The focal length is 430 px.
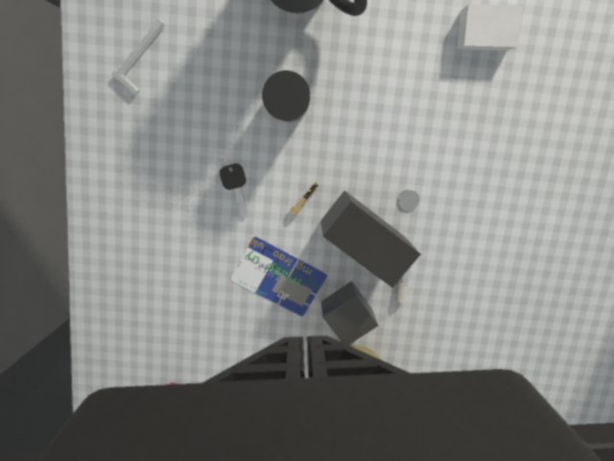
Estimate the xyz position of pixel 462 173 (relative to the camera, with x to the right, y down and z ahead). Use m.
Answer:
(0.152, -0.056, 0.416)

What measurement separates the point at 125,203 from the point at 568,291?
46.3 cm

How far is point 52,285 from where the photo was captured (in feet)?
2.989

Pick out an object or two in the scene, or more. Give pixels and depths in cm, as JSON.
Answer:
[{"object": "cube", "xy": [348, 314], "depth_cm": 40.8}, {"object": "key", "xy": [235, 183], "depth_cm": 41.4}, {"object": "cylinder", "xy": [286, 95], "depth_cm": 33.4}, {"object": "bolt", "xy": [303, 199], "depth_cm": 41.4}, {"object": "box", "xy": [368, 239], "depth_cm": 36.3}, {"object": "coin", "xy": [409, 200], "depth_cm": 42.0}]

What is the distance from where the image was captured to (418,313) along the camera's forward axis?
451 millimetres

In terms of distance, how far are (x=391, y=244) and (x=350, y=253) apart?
3.6cm

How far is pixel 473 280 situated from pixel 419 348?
9.2cm

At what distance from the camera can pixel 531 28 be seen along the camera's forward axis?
1.267 ft

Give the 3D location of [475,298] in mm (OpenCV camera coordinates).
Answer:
(177, 71, 447)

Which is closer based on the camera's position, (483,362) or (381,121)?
(381,121)

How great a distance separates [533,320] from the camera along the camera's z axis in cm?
45.3

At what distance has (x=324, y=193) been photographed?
42.0 centimetres

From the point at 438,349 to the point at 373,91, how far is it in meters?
0.277

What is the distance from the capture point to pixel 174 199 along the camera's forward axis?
42.0 cm

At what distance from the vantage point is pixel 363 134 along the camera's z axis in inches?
16.03

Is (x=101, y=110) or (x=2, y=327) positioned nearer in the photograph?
(x=101, y=110)

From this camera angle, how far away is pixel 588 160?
41.4 cm

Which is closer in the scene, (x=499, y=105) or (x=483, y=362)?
(x=499, y=105)
